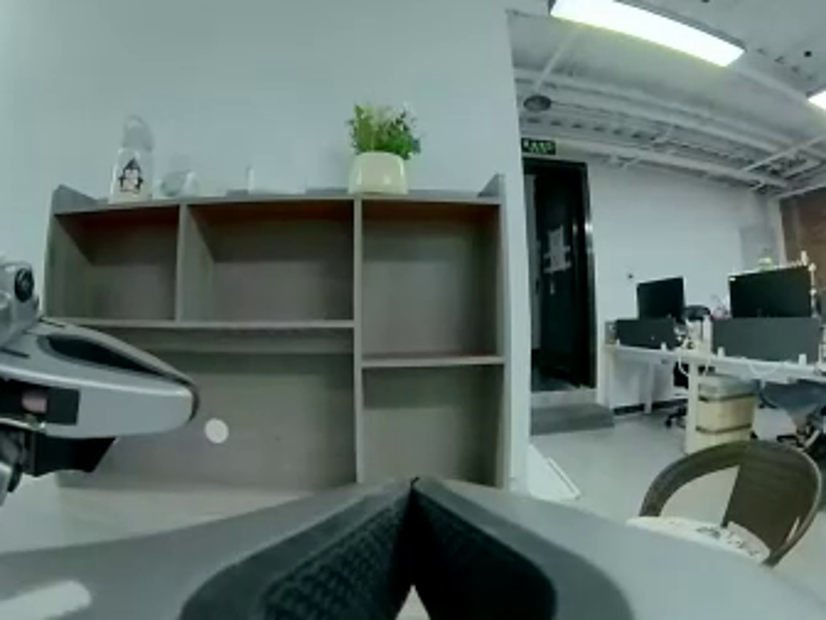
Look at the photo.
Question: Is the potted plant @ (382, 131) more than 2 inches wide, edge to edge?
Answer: Yes.

